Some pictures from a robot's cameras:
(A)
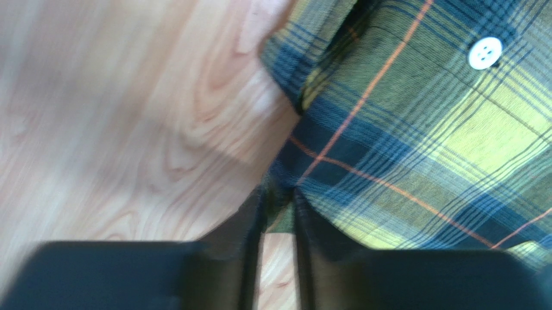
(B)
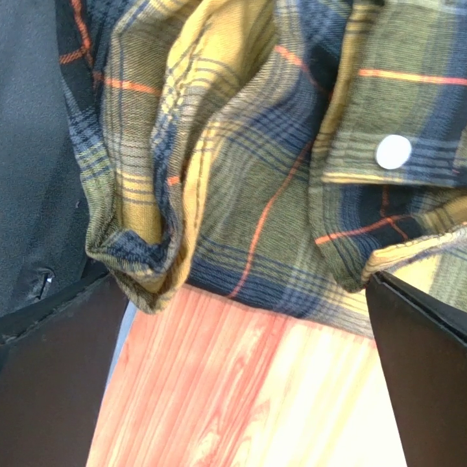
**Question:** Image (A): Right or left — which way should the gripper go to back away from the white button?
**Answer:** left

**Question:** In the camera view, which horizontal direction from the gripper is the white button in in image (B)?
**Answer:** right

